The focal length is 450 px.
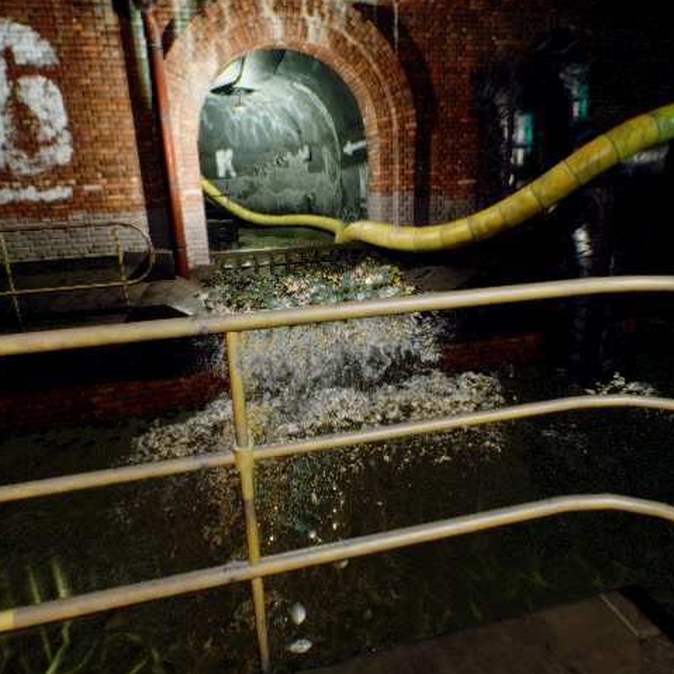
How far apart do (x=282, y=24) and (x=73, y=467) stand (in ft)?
24.1

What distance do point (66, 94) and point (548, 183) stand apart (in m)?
7.11

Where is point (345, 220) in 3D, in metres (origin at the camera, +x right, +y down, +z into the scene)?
(0.23, -3.52, 13.23)

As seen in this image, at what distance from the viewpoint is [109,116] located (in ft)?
22.0

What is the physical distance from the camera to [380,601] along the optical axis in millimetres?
7323

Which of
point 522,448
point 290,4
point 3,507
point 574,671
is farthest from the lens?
point 522,448

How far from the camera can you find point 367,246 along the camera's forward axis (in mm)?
8690

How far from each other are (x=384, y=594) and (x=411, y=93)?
749 centimetres

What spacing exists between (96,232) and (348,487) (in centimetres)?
586

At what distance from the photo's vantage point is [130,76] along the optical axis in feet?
21.7

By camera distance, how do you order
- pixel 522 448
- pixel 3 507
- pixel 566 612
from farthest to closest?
pixel 522 448 > pixel 3 507 > pixel 566 612

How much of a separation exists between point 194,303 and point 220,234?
655 centimetres

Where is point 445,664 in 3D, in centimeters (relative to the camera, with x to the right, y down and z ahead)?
(37, 113, 165)

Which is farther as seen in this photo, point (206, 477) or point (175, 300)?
point (206, 477)

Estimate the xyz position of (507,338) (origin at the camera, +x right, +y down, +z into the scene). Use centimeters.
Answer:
(263, -1, 712)

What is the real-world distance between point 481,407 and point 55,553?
6.61 meters

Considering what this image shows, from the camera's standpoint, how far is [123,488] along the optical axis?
6286mm

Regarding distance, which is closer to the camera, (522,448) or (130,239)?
(130,239)

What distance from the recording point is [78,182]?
689 cm

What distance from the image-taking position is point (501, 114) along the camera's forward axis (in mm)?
7218

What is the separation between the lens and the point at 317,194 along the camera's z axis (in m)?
15.1

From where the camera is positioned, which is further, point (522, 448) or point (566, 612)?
point (522, 448)

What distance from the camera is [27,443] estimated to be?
5766 mm
